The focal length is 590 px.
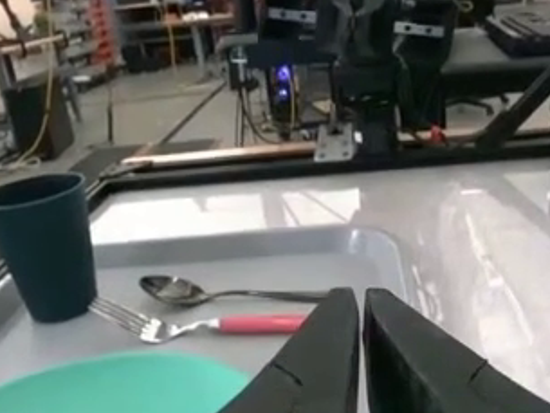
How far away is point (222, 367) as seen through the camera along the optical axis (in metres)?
0.336

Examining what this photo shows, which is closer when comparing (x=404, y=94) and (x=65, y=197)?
(x=65, y=197)

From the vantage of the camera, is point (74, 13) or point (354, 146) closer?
point (354, 146)

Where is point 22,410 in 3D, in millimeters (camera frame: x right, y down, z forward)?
(-144, 116, 339)

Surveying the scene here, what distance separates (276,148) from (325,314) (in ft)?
2.200

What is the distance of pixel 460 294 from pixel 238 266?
0.183 m

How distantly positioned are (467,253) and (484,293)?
6.2 cm

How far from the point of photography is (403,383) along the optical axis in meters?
0.074

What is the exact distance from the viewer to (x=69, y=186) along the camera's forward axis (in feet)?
1.568

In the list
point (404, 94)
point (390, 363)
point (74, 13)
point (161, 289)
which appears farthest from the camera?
point (74, 13)

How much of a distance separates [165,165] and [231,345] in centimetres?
42.6

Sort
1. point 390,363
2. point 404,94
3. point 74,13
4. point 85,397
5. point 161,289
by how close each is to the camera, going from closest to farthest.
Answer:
point 390,363 < point 85,397 < point 161,289 < point 404,94 < point 74,13

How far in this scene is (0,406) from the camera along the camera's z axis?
34.2cm

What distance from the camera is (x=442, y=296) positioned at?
440 mm

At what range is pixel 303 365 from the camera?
0.073 metres

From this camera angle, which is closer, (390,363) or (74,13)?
(390,363)

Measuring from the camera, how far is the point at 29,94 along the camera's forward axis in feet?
12.028

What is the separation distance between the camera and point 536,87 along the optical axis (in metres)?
0.680

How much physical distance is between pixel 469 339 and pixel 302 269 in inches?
5.93

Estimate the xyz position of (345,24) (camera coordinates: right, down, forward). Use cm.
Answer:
(6.3, -16.1, 51.6)

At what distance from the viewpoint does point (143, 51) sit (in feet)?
15.507

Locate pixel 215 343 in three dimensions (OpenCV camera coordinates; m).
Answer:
(-0.040, 0.093, 0.397)

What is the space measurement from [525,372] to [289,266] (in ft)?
0.672
